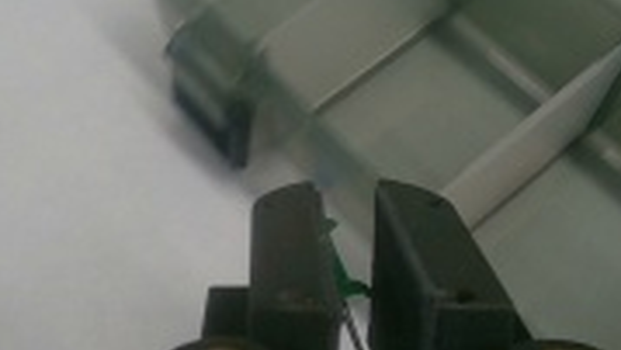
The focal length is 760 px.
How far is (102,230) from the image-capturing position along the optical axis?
18.3 cm

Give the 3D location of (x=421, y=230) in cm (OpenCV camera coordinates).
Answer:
(1.3, 0.7, 9.1)

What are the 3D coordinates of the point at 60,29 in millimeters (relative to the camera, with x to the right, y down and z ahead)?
(-70, -41, 211)

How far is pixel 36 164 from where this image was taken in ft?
0.630

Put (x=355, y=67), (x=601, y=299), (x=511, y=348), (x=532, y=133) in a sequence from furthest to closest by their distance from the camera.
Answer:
(x=355, y=67) > (x=601, y=299) > (x=532, y=133) > (x=511, y=348)

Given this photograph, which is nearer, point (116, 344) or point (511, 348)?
point (511, 348)

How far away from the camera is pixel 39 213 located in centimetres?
18.6

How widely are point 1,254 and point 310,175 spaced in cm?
7.8

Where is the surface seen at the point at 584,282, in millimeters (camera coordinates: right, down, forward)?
(62, 25, 174)

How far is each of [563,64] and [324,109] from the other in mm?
59

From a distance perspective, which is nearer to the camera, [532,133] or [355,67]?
[532,133]

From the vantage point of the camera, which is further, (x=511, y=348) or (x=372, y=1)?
(x=372, y=1)

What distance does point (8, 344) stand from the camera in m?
0.171

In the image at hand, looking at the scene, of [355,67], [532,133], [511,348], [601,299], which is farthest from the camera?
[355,67]

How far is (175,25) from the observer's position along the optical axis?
178 millimetres

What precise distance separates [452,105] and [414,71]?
0.014 meters

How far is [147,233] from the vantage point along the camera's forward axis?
0.600ft

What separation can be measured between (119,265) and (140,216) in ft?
0.044

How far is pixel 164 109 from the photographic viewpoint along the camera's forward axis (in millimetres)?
199

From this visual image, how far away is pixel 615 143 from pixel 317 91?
0.242 feet

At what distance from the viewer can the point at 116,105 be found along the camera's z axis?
20.0cm

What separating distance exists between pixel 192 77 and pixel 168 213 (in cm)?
3.5

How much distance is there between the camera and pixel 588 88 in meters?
0.157
